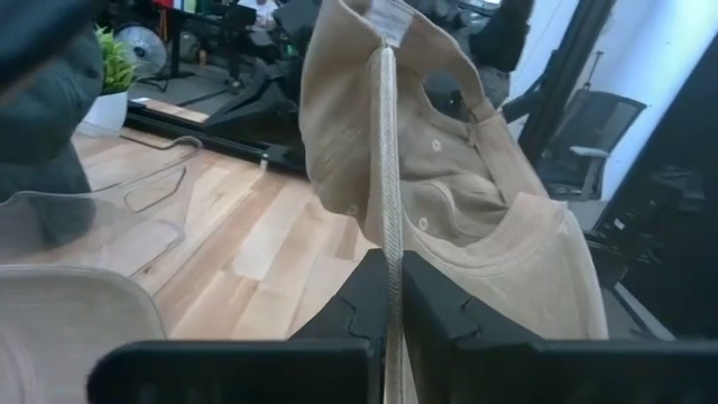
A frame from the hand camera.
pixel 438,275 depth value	8.6 cm
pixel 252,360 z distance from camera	3.5 cm
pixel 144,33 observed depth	352.5 cm
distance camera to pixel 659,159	259.8 cm
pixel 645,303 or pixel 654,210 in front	pixel 654,210
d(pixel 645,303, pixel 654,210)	227.5 cm
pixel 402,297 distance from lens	9.2 cm
